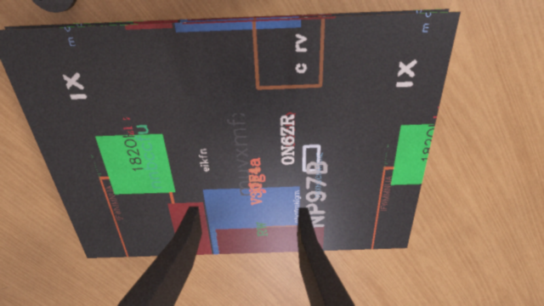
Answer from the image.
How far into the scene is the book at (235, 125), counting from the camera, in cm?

17.4

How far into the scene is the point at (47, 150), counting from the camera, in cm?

18.0

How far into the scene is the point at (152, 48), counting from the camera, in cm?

15.4

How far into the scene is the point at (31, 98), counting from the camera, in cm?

16.5

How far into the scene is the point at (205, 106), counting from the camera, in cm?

16.8

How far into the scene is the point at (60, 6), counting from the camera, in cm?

15.2

